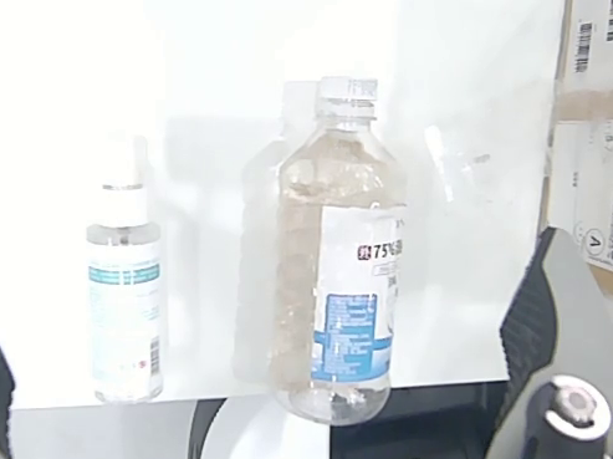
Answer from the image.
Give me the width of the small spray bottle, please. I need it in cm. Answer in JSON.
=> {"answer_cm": 4}
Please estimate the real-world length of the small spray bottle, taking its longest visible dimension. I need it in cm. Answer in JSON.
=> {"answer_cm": 14}
